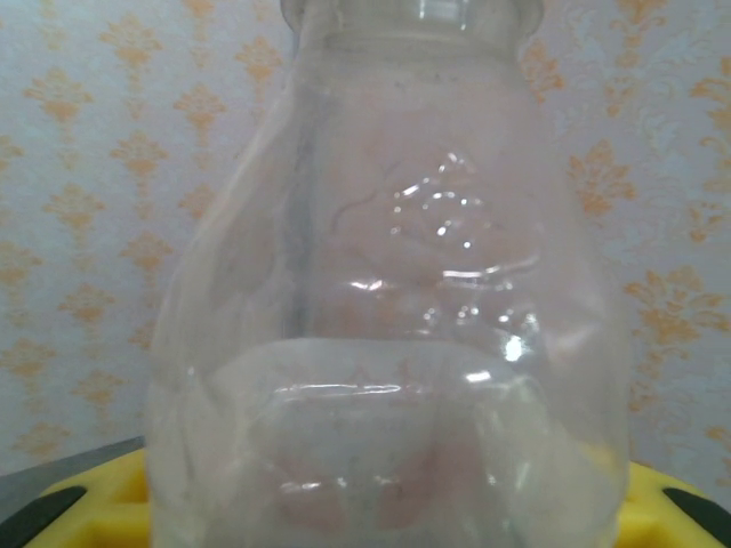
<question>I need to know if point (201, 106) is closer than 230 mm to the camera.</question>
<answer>no</answer>
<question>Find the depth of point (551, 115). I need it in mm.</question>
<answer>318 mm</answer>
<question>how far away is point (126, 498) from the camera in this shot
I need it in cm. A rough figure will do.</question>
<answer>6 cm</answer>
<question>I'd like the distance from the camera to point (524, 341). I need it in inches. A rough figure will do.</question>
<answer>7 in</answer>
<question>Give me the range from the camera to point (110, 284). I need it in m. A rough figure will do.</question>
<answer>0.56 m</answer>
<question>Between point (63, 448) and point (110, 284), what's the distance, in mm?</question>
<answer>241 mm</answer>
